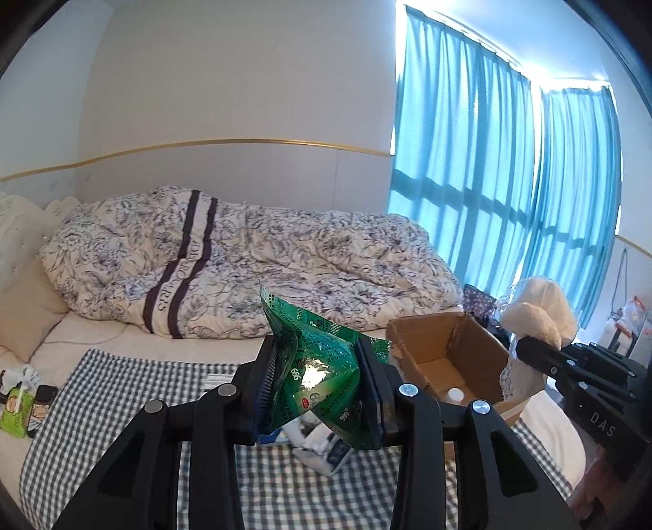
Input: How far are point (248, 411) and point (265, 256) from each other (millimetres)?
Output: 857
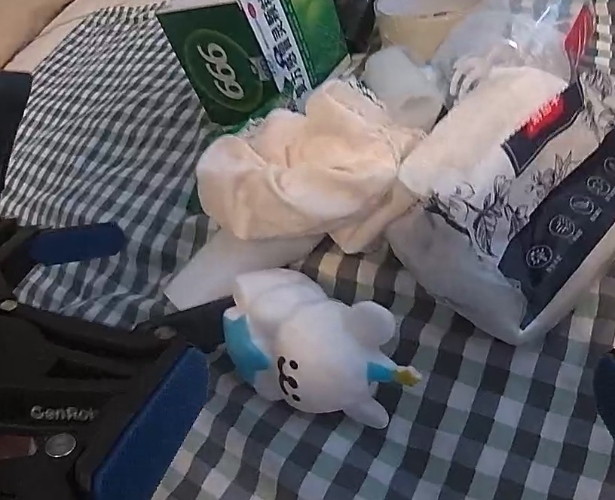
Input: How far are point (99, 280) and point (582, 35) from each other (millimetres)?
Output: 302
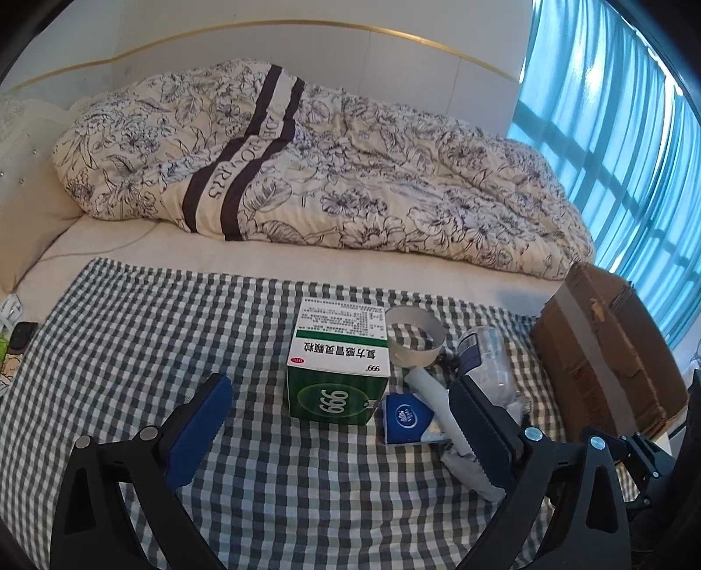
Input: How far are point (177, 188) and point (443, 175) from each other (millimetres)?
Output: 632
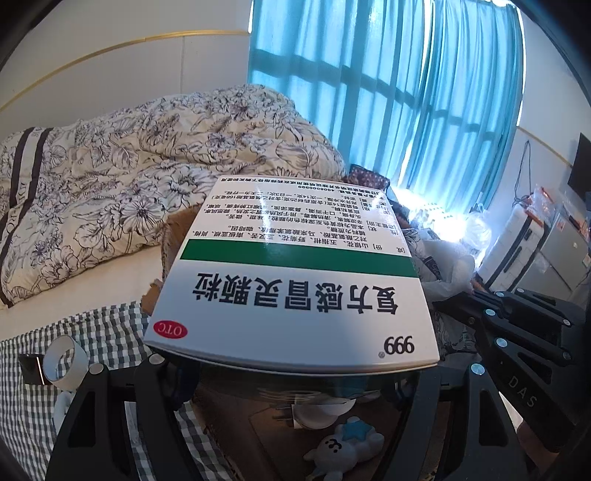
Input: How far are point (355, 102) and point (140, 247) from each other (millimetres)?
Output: 1618
